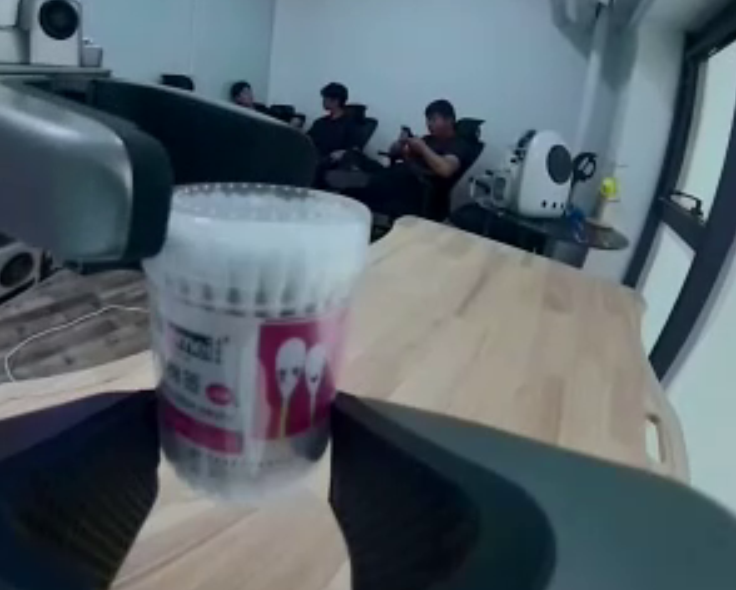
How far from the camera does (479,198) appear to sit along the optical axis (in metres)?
1.99

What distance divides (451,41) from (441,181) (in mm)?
1418

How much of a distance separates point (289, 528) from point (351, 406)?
328 mm

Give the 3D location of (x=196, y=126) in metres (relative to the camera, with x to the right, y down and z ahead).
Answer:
(-0.064, -0.065, 0.123)

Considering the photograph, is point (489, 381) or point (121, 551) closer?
point (121, 551)

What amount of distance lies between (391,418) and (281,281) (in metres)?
0.04

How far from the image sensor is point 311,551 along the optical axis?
33.6cm

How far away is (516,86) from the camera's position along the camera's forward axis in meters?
2.93

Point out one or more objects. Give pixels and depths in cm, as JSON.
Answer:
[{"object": "pink label", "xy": [251, 336], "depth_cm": 7.4}]

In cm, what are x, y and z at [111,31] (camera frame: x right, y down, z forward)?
(-183.2, -196.2, 187.8)

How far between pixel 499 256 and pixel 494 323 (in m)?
0.43

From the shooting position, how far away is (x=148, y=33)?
7.106 feet

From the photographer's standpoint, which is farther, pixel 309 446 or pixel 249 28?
pixel 249 28

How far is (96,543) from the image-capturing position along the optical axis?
63 mm

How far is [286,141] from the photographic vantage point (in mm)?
125

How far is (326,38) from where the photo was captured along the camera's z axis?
3330 mm

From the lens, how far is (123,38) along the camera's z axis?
2000 mm

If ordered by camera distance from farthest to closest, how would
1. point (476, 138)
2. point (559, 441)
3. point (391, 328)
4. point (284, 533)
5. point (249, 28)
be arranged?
point (249, 28) → point (476, 138) → point (391, 328) → point (559, 441) → point (284, 533)
